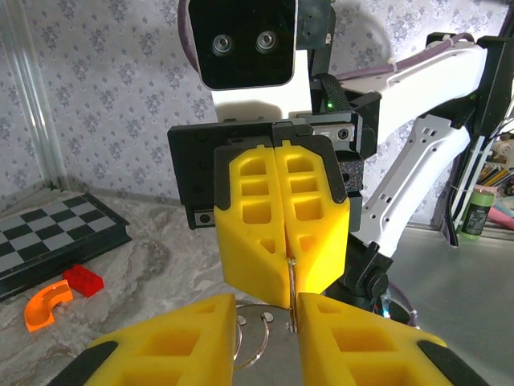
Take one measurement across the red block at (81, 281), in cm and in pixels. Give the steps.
Real span ≈ 3.4 cm
Opposite edges: (77, 290), (88, 271)
Span in the image = √((88 − 77)² + (290 − 271)²) = 22 px
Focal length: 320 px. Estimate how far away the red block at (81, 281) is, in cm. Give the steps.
Distance = focal length × real span / span in the image = 320 × 3.4 / 22 = 49.5 cm
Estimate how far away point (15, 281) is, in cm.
49.5
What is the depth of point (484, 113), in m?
0.376
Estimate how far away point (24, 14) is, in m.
0.690
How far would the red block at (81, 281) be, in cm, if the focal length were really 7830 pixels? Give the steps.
Distance = focal length × real span / span in the image = 7830 × 3.4 / 22 = 1210.1 cm
